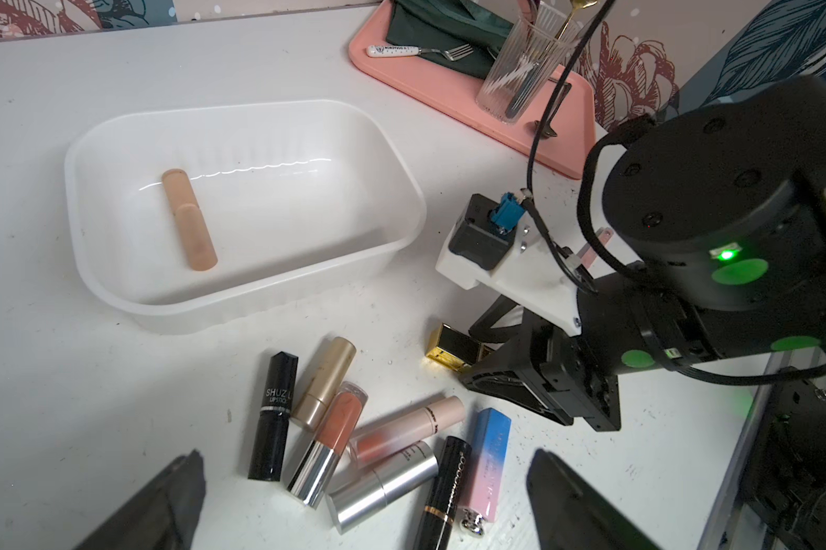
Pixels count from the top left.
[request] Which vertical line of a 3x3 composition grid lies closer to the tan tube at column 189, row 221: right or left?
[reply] left
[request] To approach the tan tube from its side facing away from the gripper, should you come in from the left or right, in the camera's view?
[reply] left
